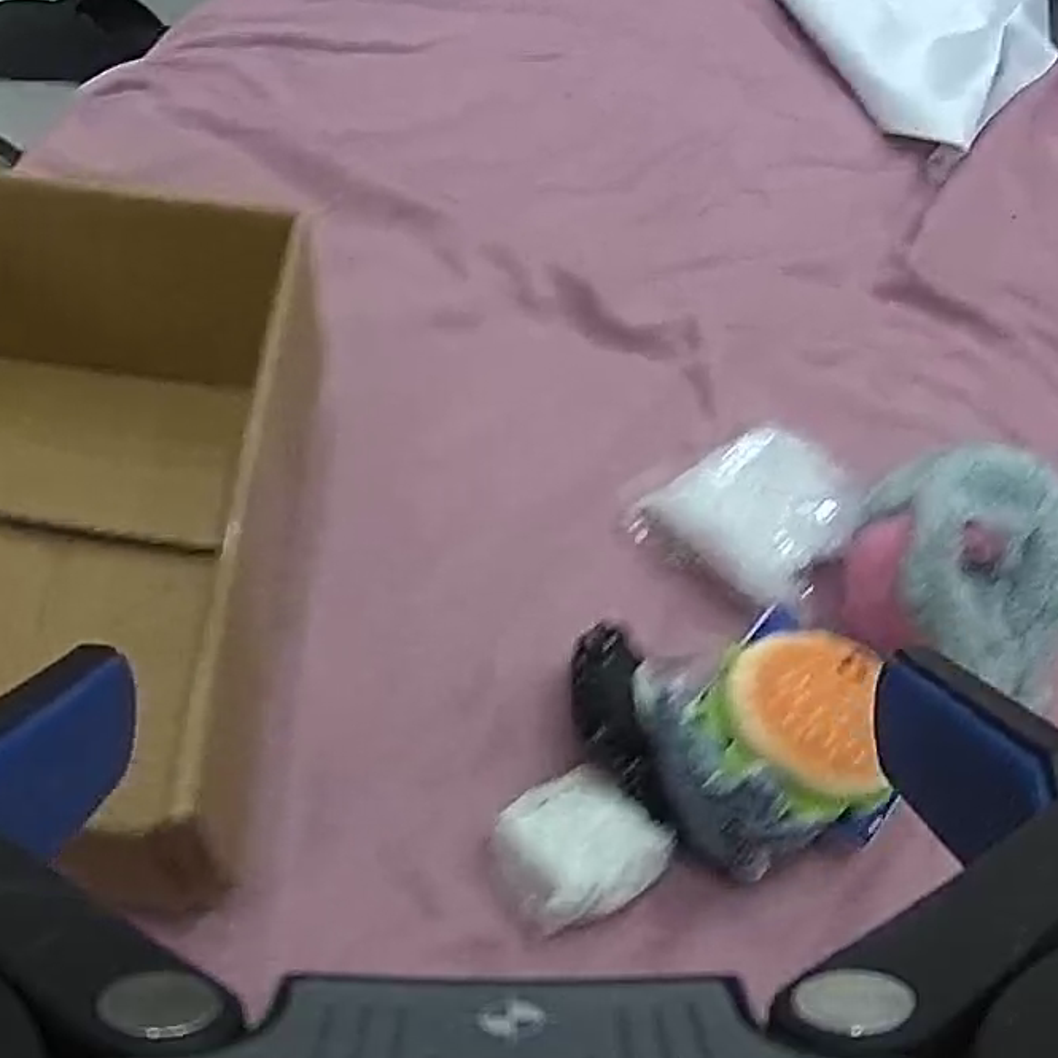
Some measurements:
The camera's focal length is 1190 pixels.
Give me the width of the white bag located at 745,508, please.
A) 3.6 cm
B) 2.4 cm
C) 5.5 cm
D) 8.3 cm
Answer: C) 5.5 cm
